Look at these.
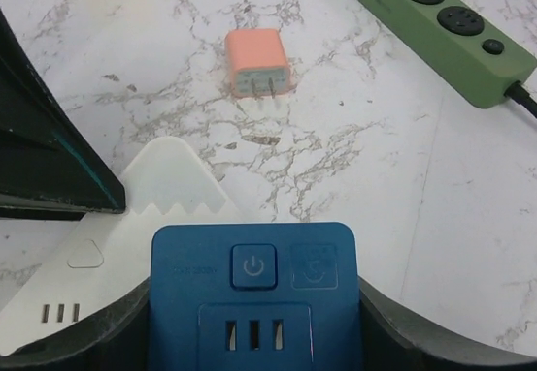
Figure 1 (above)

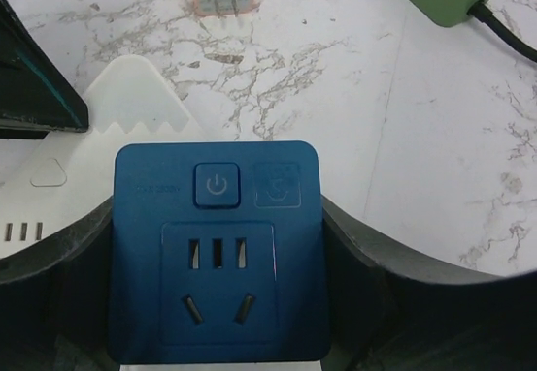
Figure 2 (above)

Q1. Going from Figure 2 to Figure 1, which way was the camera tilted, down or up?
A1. Up

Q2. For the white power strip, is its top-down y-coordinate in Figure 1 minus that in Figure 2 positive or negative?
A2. Positive

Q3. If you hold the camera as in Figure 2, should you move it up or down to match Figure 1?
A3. Up

